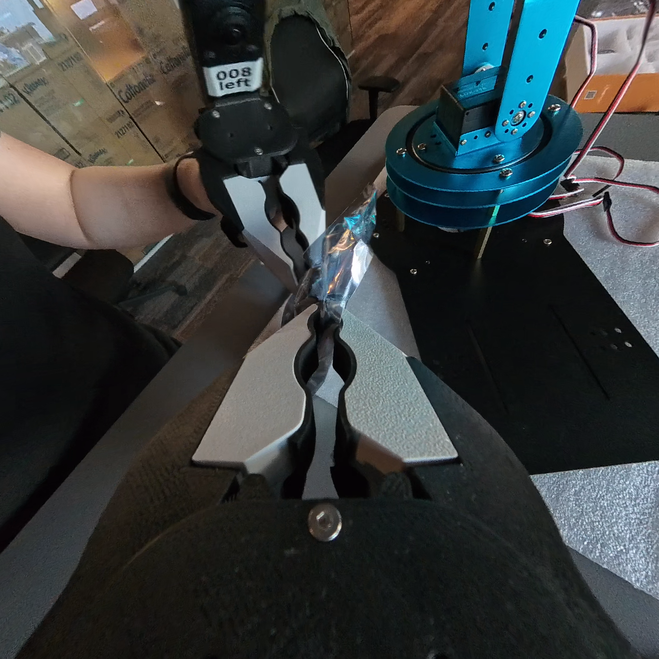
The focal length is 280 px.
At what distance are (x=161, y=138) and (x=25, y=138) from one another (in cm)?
74.0

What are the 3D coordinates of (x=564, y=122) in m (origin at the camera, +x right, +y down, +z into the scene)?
(0.148, -0.131, 0.175)

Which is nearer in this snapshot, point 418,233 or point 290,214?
point 290,214

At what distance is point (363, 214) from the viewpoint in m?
0.14

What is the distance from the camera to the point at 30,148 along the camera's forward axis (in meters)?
0.30

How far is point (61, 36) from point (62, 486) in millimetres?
2386

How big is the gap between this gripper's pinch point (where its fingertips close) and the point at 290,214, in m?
0.11

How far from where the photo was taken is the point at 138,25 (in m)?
1.66

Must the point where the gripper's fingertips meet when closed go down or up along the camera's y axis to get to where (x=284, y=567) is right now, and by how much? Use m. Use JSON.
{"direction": "down", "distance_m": 0.052}

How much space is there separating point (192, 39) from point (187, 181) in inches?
4.54

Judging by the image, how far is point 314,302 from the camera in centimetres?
13.5

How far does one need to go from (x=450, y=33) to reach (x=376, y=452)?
4212 millimetres

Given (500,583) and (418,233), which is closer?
(500,583)

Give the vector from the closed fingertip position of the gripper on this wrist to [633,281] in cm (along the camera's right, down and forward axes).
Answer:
(21.1, -2.0, 3.7)

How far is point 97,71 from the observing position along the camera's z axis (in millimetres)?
1598

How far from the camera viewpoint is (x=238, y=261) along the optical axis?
189.8cm

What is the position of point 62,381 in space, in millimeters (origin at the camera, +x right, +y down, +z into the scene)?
(-239, 47, 247)

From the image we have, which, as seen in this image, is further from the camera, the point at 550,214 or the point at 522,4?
the point at 550,214

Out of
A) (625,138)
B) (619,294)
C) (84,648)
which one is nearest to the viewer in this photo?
(84,648)

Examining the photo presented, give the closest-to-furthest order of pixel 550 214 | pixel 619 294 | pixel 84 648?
1. pixel 84 648
2. pixel 619 294
3. pixel 550 214

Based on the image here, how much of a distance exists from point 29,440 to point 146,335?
6.49 inches

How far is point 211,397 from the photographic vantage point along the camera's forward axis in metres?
0.08

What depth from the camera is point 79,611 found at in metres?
0.04

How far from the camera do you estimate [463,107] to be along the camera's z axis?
0.16 m

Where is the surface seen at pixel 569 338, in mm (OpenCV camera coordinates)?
(156, 6, 179)

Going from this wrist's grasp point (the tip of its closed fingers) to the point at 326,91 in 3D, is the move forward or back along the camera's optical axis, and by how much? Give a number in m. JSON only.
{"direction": "forward", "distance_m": 1.196}

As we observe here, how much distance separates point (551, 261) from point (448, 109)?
131 millimetres
